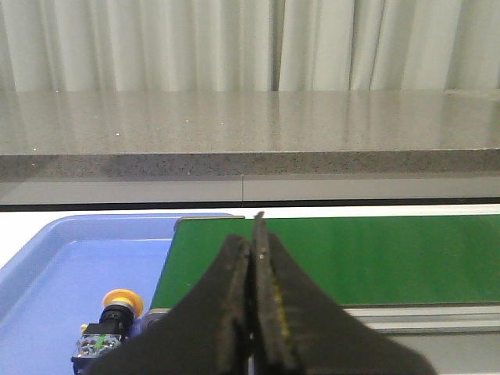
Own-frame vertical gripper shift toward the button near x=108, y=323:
Down.
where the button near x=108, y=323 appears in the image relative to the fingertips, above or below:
Below.
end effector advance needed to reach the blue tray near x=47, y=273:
0.276 meters.
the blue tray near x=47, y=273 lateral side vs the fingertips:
Left.
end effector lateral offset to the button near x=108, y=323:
Left: 0.121 meters.
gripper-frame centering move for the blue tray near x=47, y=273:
Left: 0.225 meters; down: 0.188 meters.
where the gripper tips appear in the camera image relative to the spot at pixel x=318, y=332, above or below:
Above.
